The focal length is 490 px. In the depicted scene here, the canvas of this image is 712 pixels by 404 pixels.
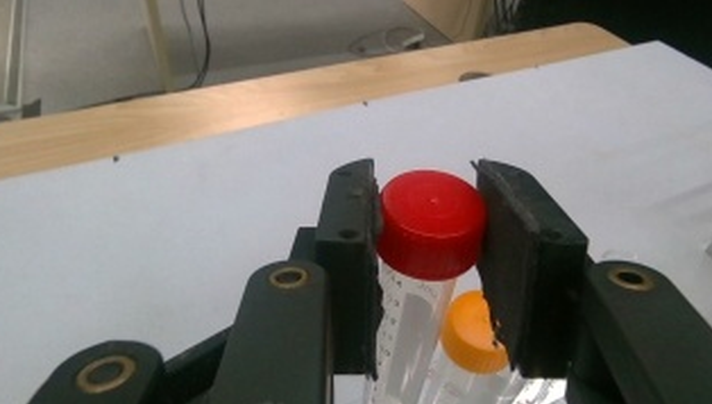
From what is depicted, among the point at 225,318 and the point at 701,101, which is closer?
the point at 225,318

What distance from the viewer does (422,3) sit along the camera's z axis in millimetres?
2244

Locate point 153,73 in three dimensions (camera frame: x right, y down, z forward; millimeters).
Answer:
(-714, -452, 1756)

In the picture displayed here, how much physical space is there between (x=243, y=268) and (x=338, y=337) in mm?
221

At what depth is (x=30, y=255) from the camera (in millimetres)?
290

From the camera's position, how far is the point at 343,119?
1.344ft

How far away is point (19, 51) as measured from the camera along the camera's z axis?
5.925 feet

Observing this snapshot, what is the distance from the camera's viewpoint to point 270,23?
211.7cm

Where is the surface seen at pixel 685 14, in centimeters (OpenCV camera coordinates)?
(73.8, -41.9, 105.8)

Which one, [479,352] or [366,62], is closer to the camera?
[479,352]

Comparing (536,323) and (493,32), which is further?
(493,32)

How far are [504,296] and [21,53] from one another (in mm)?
2175

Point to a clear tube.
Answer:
[429, 225]

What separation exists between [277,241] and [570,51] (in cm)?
46.1

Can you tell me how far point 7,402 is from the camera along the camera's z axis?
229mm

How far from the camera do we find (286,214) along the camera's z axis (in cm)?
32.7

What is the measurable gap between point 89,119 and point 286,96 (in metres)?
0.168

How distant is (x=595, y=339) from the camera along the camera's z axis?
0.067 meters
